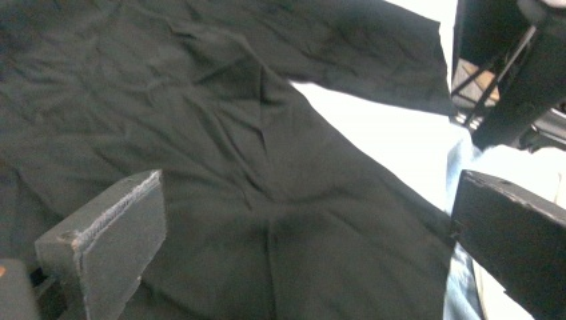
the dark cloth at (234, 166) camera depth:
196 millimeters.
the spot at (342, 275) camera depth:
174 millimeters.
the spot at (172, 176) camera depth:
181 millimeters.
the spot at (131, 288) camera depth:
70 millimeters.
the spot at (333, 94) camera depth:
256 millimeters.
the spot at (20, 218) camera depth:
151 millimeters.
